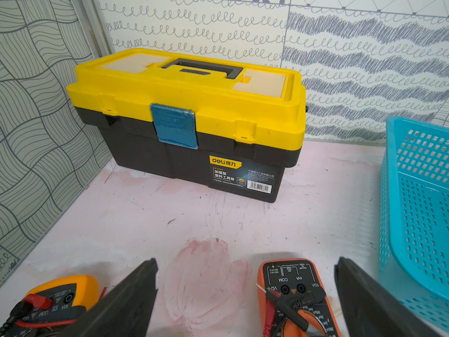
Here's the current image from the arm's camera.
> I need to know whether the orange multimeter at (x=285, y=276) is less than 0.2 m from the hand's fingertips. Write 1 for yes and 0 for no.
1
> Which gripper-frame move puts the fingers right at the toolbox at (x=203, y=121)? (in metres)
0.058 m left, 0.022 m up and 0.186 m forward.
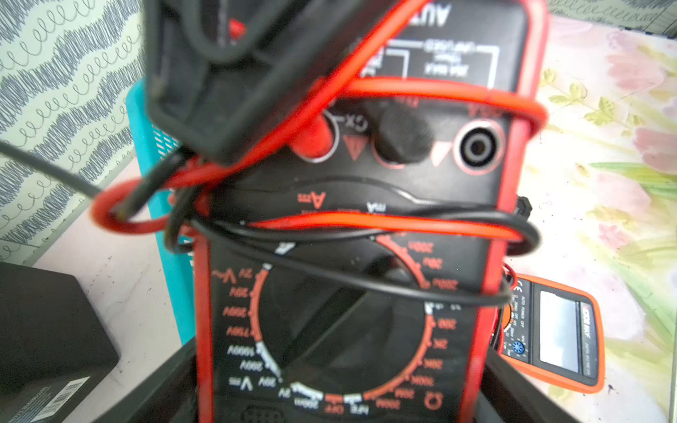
> I need to know whether the orange multimeter is less than 0.46 m from the hand's fingertips. Write 1 for yes and 0 for no.
1
> Which gripper-frame move puts the fingers right at the basket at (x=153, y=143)? (in metres)
0.206 m left, 0.025 m up and 0.211 m forward.
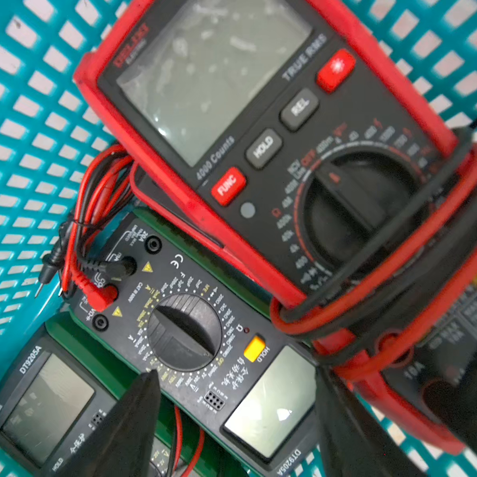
> I need to know whether the red multimeter at (x=256, y=101) is less than 0.2 m from the hand's fingertips. Write 1 for yes and 0 for no.
1
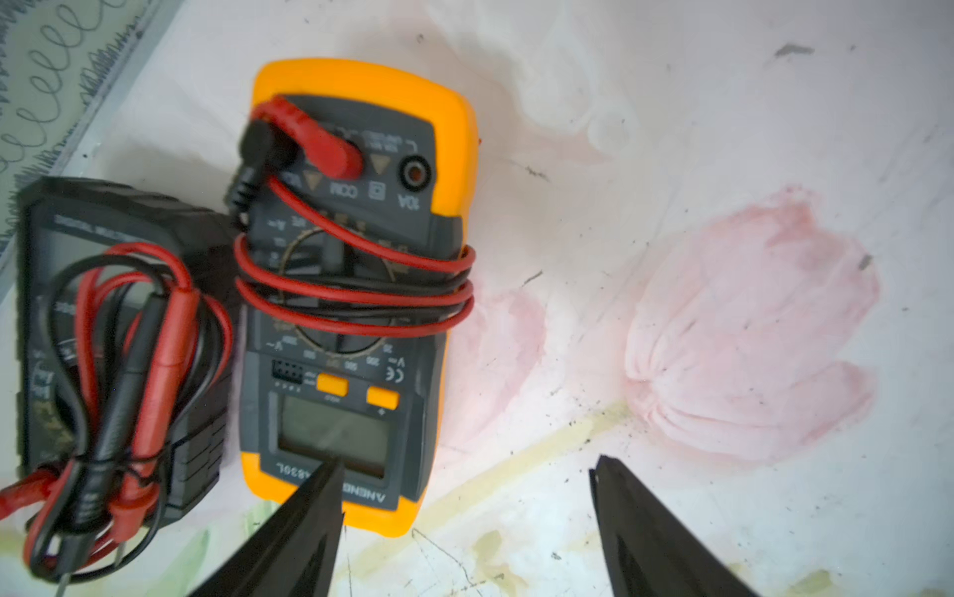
> I need to know whether the black multimeter at (x=77, y=214) is less than 0.1 m from the hand's fingertips. Write 1 for yes and 0 for no.
0
